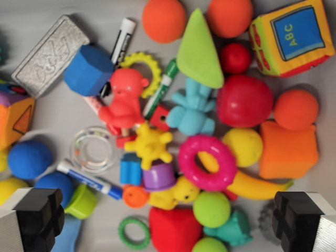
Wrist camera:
Input: What distance is the orange cube at (289,150) from the camera at?
Options: 17 cm | 26 cm | 63 cm | 41 cm
Output: 41 cm
Input: Does the green cone at (198,49) sit beyond the 20 cm mark from the camera?
Options: Yes | No
Output: Yes
Input: Checking: how far is the bin at (31,123) from my camera right now?
Options: 20 cm | 45 cm
Output: 45 cm
Input: Report the depth value at the banana at (252,186).
Options: 68 cm | 28 cm | 44 cm
Output: 44 cm
Input: Tell me if the red ball at (244,101) is beyond 23 cm from the camera.
Options: No | Yes
Output: Yes
Input: Relative to the camera, is the spot at pixel (24,150) nearer than the ABC block at (291,36)?
Options: Yes | No
Output: No
